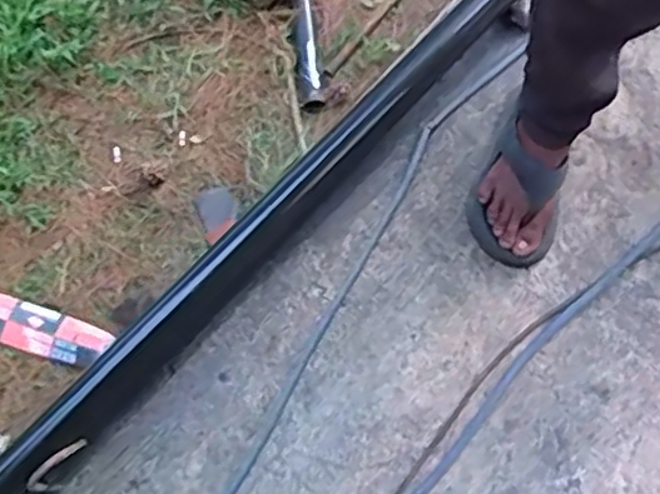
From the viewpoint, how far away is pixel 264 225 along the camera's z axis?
866 mm

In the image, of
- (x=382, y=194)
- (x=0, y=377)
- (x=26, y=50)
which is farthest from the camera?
(x=26, y=50)

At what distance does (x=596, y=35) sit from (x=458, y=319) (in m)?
0.400

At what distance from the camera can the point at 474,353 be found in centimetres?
88.5

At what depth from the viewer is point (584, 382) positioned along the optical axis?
0.875 metres

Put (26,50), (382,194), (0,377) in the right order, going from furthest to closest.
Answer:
1. (26,50)
2. (0,377)
3. (382,194)

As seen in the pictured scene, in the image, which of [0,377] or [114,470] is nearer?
[114,470]

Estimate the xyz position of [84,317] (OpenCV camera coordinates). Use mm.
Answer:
(-462, 132, 1418)

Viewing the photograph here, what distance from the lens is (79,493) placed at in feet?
2.875

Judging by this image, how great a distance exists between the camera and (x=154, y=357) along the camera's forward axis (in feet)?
2.794

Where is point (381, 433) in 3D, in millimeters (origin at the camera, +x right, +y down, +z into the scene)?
(61, 220, 871)

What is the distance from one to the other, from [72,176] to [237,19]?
0.477 m

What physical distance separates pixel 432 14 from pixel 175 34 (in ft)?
1.819

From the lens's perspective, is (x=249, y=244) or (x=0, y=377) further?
(x=0, y=377)

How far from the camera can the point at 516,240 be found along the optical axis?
2.909 ft

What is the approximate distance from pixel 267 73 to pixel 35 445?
36.80 inches

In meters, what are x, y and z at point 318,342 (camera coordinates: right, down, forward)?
(-0.013, 0.116, 0.899)

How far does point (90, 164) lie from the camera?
1513 mm

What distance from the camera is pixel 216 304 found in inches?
34.74

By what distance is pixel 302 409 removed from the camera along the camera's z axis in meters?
0.881

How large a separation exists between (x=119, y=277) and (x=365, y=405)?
73.0cm

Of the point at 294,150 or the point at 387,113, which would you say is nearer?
the point at 387,113

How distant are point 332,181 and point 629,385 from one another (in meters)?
0.436
